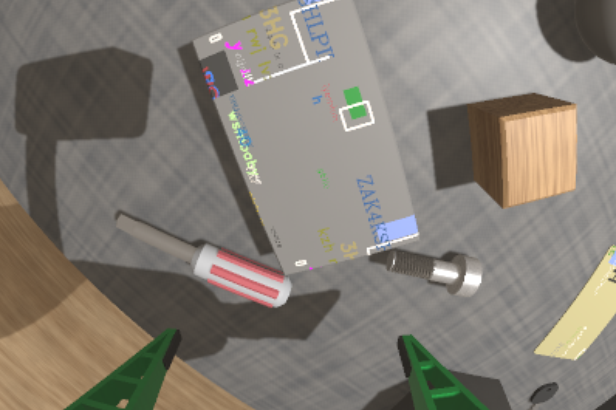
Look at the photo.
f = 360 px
Laterally, the bolt lies away from the gripper tips by 2.9 in right.
I can touch the screwdriver with my fingertips by moving 1.3 in left, 0.5 in up and 1.3 in forward.
To aim directly at the box at pixel column 310, row 130, the end effector must shift, in its own camera frame, up.
To reach the card, the hand has to go right.
The along-axis distance from the fingertips to the card works out to 1.4 in.
To point straight at the bolt, the robot's hand shifts in its camera picture up.
